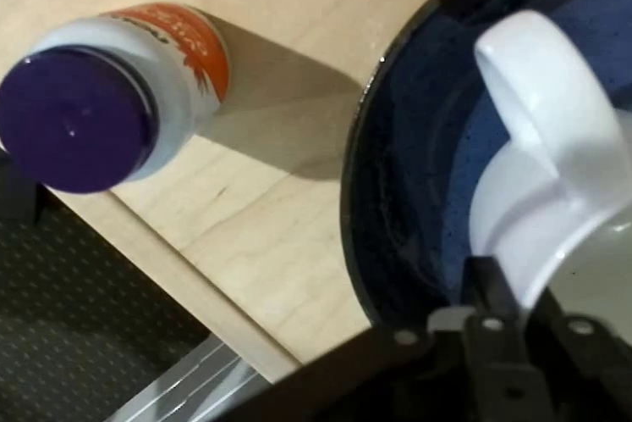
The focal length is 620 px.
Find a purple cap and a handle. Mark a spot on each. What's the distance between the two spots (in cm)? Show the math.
Purple cap: at (75, 118), depth ≈ 16.6 cm
Handle: at (545, 91), depth ≈ 14.7 cm
Difference in the image plane ≈ 12.1 cm
Depth difference = 16.6 - 14.7 = 1.9 cm
Distance = sqrt(difference in the image plane^2 + depth difference^2) = sqrt(12.1^2 + 1.9^2) = 12.2 cm
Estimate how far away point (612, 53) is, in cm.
26.4
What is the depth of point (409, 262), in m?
0.279
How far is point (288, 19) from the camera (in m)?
0.261
